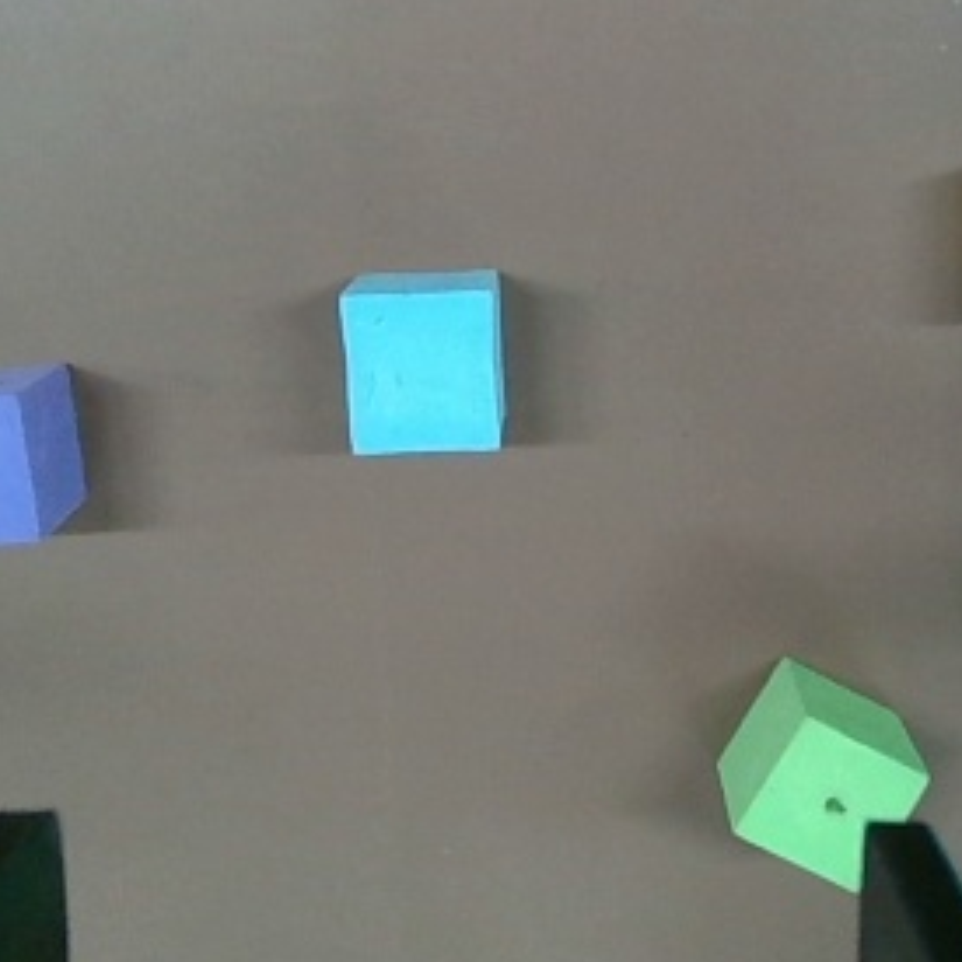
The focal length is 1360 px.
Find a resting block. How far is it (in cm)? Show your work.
Location: (816, 764)
Edges: (780, 854), (862, 696)
Size in the image = sqrt((862 - 780)^2 + (854 - 696)^2) = 178 px
Physical size ≈ 7.6 cm
Depth = focal length * physical size / size in the image = 1360 * 7.6 / 178 = 58.1 cm
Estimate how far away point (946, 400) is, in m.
0.583
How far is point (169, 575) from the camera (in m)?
0.598
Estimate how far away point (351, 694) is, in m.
0.609
